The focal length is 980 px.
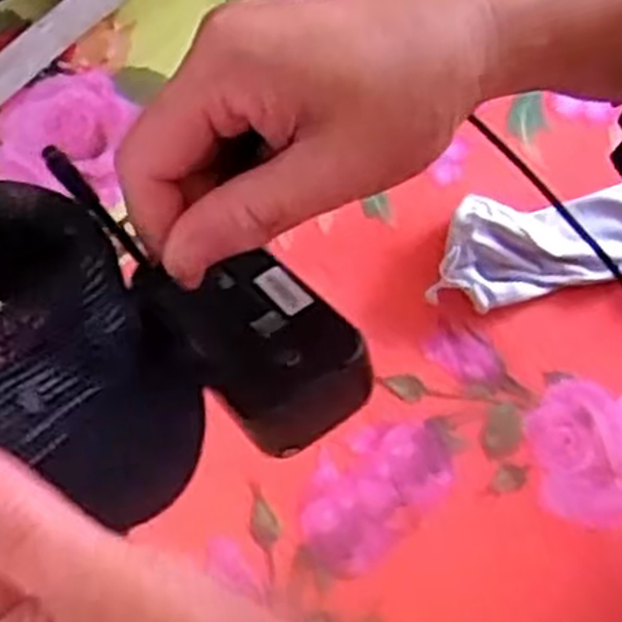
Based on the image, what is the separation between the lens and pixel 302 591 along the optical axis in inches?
21.67

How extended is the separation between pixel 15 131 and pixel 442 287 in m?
0.293

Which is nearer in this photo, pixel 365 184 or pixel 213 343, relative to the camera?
pixel 365 184

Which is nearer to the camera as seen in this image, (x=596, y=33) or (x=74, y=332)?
(x=74, y=332)

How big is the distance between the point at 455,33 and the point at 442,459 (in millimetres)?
354

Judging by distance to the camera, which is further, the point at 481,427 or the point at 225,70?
the point at 481,427

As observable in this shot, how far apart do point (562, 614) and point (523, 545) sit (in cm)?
4.1

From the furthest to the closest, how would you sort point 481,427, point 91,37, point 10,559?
point 91,37 → point 481,427 → point 10,559

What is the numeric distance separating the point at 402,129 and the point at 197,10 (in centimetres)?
45.1

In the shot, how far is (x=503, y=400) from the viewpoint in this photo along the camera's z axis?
60.5 centimetres

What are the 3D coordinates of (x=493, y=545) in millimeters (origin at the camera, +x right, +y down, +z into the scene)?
(104, 133, 576)

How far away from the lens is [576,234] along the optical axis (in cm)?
63.3

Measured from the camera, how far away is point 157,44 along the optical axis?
671 mm

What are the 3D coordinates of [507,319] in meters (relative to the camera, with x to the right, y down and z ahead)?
(0.123, 0.005, 0.615)

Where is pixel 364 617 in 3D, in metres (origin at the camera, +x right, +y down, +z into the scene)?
(0.029, 0.165, 0.553)

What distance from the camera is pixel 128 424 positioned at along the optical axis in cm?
29.3

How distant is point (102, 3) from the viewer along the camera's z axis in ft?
2.163

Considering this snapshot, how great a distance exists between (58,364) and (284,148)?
8.8 cm

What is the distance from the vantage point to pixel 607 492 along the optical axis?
59.0 cm

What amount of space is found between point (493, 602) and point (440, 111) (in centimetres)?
36.6

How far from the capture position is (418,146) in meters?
0.281

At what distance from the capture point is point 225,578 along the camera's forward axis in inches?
21.97

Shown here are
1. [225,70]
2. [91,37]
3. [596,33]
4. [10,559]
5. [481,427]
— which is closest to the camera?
[10,559]
